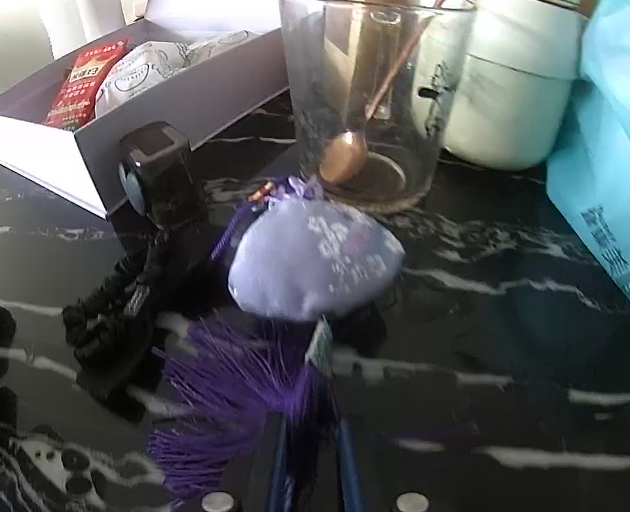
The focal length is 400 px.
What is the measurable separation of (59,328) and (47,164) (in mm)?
125

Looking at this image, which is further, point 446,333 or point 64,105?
point 64,105

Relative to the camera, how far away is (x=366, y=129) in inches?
6.66

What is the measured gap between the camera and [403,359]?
5.95 inches

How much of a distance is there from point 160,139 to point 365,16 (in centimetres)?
11.8

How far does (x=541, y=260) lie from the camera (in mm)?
187

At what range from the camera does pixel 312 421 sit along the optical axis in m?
0.122

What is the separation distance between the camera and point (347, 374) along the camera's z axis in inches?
5.77

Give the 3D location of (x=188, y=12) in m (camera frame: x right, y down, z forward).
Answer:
(-0.128, -0.261, 0.353)

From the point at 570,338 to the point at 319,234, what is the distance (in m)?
0.123

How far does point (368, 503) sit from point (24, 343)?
0.178 meters

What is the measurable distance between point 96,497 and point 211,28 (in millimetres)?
402

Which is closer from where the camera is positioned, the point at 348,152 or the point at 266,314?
the point at 266,314

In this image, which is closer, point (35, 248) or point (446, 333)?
point (446, 333)

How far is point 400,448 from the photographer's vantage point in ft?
0.414

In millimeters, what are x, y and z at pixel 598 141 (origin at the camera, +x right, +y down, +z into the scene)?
(147, -67, 167)

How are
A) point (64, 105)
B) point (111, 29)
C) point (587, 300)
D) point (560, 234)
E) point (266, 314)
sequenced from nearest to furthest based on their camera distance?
point (266, 314)
point (587, 300)
point (560, 234)
point (64, 105)
point (111, 29)

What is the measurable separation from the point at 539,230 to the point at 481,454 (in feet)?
0.448

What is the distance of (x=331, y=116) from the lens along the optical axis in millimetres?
171

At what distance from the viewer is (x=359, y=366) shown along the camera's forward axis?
14.9 centimetres

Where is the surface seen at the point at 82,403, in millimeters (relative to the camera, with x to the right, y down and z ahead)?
(-96, 57, 137)

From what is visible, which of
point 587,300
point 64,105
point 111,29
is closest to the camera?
point 587,300

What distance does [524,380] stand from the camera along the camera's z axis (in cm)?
14.2
